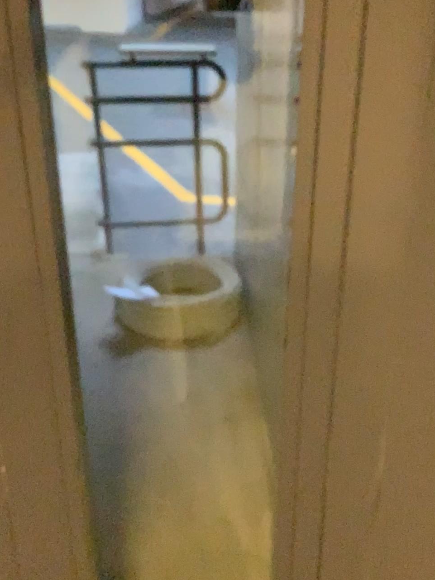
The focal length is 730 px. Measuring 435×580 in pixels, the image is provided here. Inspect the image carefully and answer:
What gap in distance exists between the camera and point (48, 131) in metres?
0.76

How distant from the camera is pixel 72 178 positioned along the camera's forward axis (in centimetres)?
213

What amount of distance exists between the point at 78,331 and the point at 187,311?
49 cm

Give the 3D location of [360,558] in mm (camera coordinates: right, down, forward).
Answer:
(201, 376, 1019)

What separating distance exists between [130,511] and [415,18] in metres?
1.62

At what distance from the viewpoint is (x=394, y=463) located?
37.1 inches

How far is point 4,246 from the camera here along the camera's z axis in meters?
0.79

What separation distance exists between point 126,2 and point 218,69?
0.30 metres

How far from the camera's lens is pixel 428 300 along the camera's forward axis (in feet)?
2.73

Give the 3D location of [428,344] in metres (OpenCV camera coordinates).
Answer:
(0.25, 0.07, 0.86)

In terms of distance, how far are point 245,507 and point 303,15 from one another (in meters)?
1.56

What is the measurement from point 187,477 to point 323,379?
1.32 meters

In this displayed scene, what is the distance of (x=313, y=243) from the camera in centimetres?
80

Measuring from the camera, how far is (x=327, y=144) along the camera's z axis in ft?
2.45

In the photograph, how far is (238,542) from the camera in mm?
1901

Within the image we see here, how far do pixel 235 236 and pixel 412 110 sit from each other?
1877mm

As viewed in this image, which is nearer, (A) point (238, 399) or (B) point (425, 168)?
(B) point (425, 168)

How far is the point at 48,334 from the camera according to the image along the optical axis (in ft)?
2.74

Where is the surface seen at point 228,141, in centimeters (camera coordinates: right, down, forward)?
(3, -46, 225)
